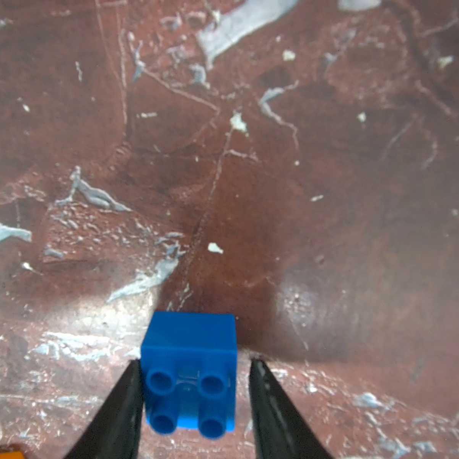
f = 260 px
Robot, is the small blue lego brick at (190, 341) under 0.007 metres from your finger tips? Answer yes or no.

no

